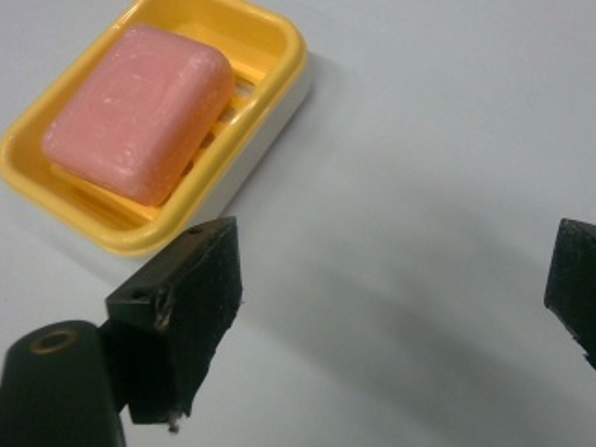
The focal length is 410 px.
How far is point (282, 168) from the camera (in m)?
0.20
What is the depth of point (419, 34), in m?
0.23
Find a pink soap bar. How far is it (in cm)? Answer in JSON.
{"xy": [125, 135], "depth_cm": 16.3}
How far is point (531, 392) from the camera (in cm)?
16.1
